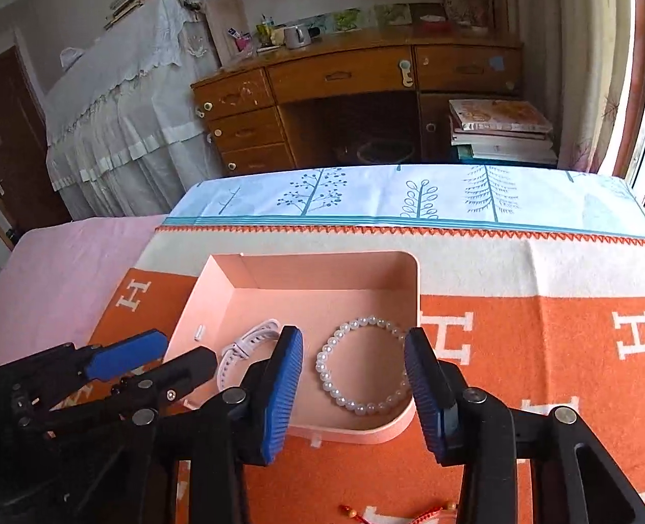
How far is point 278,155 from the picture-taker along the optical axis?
119.9 centimetres

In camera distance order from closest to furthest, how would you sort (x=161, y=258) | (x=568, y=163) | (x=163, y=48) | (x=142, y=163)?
(x=161, y=258) → (x=568, y=163) → (x=163, y=48) → (x=142, y=163)

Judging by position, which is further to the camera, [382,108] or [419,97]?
[382,108]

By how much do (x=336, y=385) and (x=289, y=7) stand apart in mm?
1609

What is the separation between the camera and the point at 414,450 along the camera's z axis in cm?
16.6

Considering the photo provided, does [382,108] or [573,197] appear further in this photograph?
[382,108]

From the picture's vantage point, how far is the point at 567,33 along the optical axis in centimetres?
35.0

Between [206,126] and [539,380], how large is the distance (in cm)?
145.6

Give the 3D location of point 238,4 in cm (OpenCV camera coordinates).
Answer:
(-45.4, -125.5, 110.8)

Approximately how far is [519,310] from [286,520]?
229 millimetres

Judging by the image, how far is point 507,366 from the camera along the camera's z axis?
0.182 metres

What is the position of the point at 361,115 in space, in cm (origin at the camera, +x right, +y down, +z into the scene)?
(15.9, -63.4, 124.2)

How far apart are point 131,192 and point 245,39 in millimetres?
954

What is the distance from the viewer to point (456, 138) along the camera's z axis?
0.678 metres

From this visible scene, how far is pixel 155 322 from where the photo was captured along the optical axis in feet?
0.986

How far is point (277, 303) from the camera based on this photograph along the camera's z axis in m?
0.274

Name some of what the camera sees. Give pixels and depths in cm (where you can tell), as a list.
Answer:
- white pearl bracelet [324,372]
- watch [242,348]: 23.2 cm
- pink box [318,272]: 25.4 cm
- blanket [569,369]: 16.2 cm

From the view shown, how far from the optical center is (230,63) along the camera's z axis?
114.4cm
